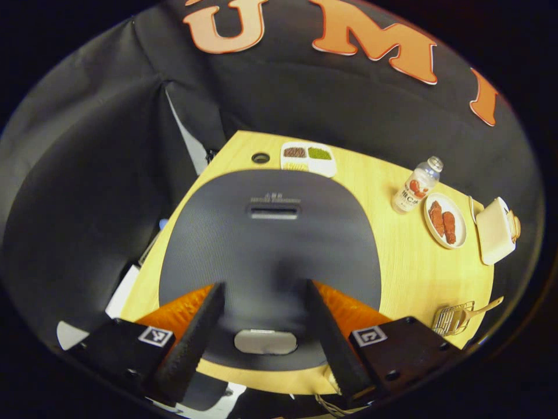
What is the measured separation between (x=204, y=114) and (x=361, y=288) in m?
0.94

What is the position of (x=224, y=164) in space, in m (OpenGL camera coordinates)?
(-0.162, 0.153, -0.527)

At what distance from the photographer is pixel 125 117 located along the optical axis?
434 millimetres

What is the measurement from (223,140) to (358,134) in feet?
2.35

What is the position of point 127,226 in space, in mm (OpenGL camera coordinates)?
(-680, -88, -630)

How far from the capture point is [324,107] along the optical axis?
49.5 cm

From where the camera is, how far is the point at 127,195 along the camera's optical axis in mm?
595

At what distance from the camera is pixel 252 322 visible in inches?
4.77

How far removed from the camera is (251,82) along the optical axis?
0.49 meters

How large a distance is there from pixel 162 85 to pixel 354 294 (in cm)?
96.3

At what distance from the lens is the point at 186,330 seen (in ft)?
0.21

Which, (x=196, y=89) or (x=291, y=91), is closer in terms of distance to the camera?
(x=291, y=91)

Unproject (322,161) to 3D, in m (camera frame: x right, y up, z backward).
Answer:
(0.134, 0.163, -0.533)

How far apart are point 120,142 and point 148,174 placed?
24.6cm

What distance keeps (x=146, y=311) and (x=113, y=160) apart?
2.045 ft

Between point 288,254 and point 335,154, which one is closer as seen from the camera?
point 288,254

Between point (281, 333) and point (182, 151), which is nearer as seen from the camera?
point (281, 333)

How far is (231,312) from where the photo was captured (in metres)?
0.12

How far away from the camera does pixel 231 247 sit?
0.16m

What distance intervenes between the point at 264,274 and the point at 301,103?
587mm

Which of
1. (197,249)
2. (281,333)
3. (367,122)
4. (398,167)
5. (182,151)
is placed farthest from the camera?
(182,151)

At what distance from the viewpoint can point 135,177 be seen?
0.62 m

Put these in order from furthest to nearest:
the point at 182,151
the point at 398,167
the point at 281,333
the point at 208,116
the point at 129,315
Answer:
1. the point at 182,151
2. the point at 208,116
3. the point at 398,167
4. the point at 129,315
5. the point at 281,333
